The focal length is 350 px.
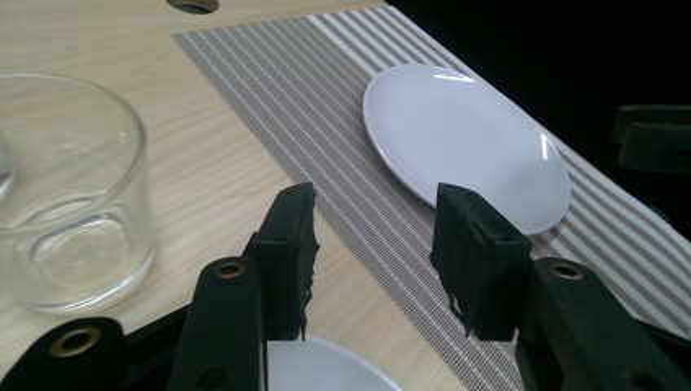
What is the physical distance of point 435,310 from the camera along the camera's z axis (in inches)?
8.80

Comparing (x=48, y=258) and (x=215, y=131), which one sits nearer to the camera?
(x=48, y=258)

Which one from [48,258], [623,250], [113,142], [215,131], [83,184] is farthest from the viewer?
[623,250]

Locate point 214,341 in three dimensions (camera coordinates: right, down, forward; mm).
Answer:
(-19, 22, 52)

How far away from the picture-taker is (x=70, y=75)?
0.25 meters

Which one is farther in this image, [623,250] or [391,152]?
[623,250]

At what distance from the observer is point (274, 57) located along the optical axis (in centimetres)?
33.0

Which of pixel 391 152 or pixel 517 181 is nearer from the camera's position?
pixel 391 152

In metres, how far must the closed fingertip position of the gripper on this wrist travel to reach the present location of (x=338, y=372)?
0.10

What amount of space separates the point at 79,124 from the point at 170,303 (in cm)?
9.5

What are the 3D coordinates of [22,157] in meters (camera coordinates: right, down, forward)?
(-0.172, -0.020, 0.187)

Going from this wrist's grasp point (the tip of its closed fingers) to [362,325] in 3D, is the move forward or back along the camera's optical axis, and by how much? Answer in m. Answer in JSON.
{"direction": "forward", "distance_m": 0.092}

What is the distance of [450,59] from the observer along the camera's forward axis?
43.3 centimetres

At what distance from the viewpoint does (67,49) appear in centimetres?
26.1

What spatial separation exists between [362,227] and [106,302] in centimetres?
15.1

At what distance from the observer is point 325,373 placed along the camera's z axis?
167 mm

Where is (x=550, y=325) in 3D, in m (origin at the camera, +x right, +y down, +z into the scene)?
(0.034, 0.022, 0.058)

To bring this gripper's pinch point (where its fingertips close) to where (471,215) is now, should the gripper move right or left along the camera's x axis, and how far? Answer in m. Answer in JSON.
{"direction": "right", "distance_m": 0.017}

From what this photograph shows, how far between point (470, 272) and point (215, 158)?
0.21 m

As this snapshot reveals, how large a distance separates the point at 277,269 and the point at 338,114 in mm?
250

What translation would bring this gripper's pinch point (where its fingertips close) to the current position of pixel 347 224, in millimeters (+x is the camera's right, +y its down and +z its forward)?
(-7, 14, 130)

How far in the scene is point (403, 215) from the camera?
26.2 cm

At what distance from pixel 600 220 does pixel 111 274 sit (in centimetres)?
38.9

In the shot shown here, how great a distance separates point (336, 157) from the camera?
10.89 inches

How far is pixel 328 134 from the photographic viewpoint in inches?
11.41

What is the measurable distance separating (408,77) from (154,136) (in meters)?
0.23

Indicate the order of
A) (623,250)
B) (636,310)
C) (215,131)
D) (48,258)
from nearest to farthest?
(48,258) → (215,131) → (636,310) → (623,250)
